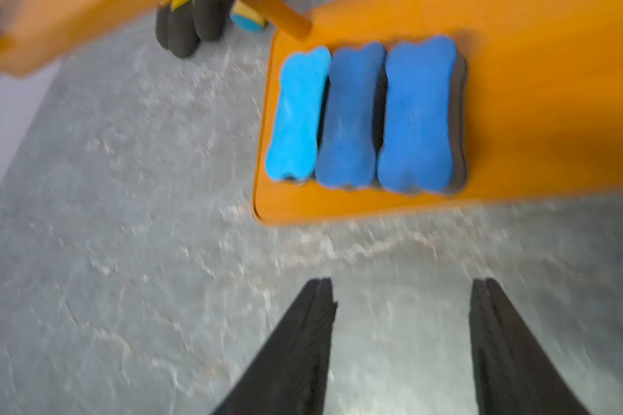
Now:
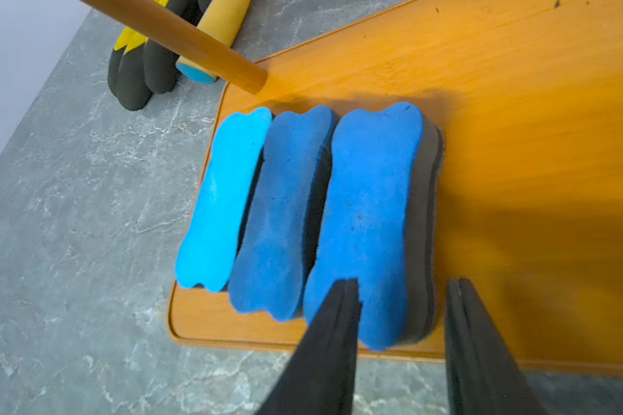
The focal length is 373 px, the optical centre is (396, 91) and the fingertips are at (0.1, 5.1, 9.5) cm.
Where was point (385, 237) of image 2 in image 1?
[434, 124]
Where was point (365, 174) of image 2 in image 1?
[415, 86]
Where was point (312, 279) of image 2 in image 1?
[382, 157]
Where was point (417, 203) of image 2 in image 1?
[453, 102]
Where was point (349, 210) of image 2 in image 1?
[405, 110]
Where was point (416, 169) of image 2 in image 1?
[452, 80]
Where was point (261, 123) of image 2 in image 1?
[322, 58]
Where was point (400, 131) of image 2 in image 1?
[439, 55]
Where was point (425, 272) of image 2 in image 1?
[460, 148]
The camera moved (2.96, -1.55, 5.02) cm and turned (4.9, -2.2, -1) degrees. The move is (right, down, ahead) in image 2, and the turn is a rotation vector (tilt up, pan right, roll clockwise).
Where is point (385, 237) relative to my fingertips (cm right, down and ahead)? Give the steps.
In image 1: (434, 124)
Lens distortion: small, but non-square pixels can throw off triangulation
Depth by eye ≈ 10.9 cm
Right of the camera ≈ -0.3 cm
Down from the camera ≈ 4.0 cm
Offset = (right, down, depth) − fingertips = (-0.3, 4.0, 10.9) − (0.1, 5.1, 9.5) = (-0.4, -1.1, 1.4) cm
Would closing now pinch that exact spot? no
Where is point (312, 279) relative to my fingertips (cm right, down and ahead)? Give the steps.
In image 1: (382, 157)
Lens distortion: small
Corrected for the turn = (382, 157) rotated by (-4.9, 2.2, 1) degrees = (395, 190)
Shift in y = 190 − 279 = -89 px
Pixels from centre = 190 − 91 = 99 px
Depth = (focal length × move down − pixels from centre × move ahead) ÷ shift = (373 × (-1.55) − 99 × 5.02) ÷ (-89) = (-578.15 − 496.98) ÷ (-89) = -1075.13 ÷ (-89) = 12.1 cm
Right of the camera ≈ -2.8 cm
Down from the camera ≈ 5.7 cm
Offset = (right, down, depth) − fingertips = (-2.8, 5.7, 12.1) − (0.1, 5.1, 9.5) = (-2.9, 0.6, 2.6) cm
Would closing now pinch that exact spot? no
